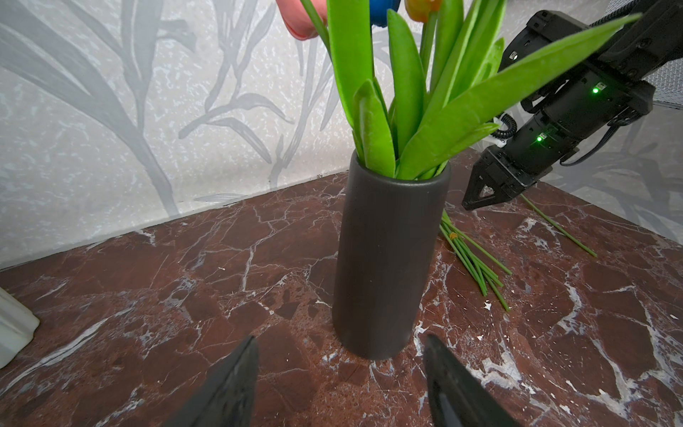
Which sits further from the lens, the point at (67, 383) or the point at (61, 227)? point at (61, 227)
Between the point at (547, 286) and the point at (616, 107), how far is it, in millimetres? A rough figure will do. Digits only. 234
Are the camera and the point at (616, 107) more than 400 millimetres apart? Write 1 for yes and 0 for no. 0
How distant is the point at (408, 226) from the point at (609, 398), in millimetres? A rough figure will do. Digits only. 301
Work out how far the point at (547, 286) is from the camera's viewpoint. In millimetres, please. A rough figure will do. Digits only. 351
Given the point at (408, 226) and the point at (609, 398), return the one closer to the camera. point at (408, 226)
